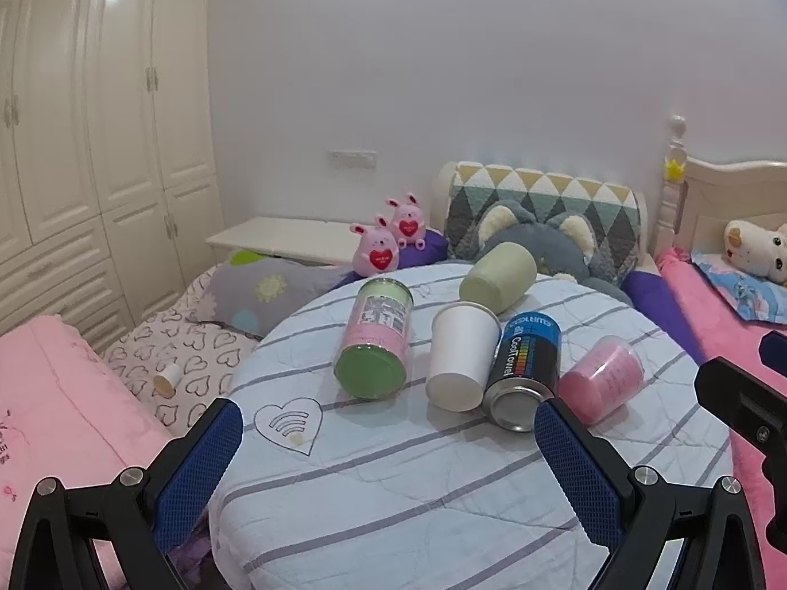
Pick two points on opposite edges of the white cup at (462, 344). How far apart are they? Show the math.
True span ≈ 10.5 cm
Edge pixels: (452, 411), (470, 302)
Apparent span = √((470 − 452)² + (411 − 302)²) = 110 px
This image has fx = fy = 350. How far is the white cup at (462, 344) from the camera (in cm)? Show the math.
Distance = focal length × true span / apparent span = 350 × 10.5 / 110 = 33.4 cm
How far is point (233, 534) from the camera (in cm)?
19.8
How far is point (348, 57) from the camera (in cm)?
123.0
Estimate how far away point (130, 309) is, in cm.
149.4
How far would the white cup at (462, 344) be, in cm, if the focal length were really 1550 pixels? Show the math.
Distance = focal length × true span / apparent span = 1550 × 10.5 / 110 = 148.0 cm
